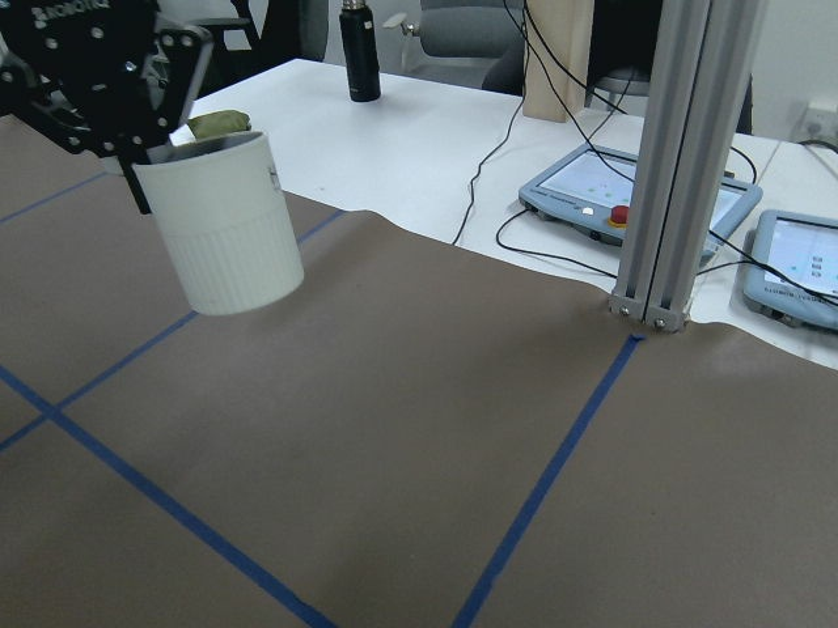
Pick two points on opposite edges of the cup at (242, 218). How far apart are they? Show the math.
True size: about 8.5 cm
Edge pixels: (163, 242), (287, 206)
Size in pixels = sqrt((287 - 163)^2 + (242 - 206)^2) = 129 px
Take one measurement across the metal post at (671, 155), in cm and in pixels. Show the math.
True size: about 6.2 cm
Edge pixels: (641, 148), (724, 168)
Size in pixels = sqrt((724 - 641)^2 + (168 - 148)^2) = 85 px
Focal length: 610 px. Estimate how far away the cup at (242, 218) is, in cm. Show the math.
Distance from the camera = focal length * true size / size in pixels = 610 * 8.5 / 129 = 40.2 cm
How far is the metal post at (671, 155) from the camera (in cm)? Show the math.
Distance from the camera = focal length * true size / size in pixels = 610 * 6.2 / 85 = 44.5 cm
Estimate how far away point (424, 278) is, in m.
0.66
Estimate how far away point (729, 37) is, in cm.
40.2
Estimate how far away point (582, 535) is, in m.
0.41
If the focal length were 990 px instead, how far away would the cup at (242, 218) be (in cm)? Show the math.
Distance from the camera = focal length * true size / size in pixels = 990 * 8.5 / 129 = 65.2 cm
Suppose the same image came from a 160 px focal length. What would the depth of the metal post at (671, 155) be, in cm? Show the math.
Distance from the camera = focal length * true size / size in pixels = 160 * 6.2 / 85 = 11.7 cm
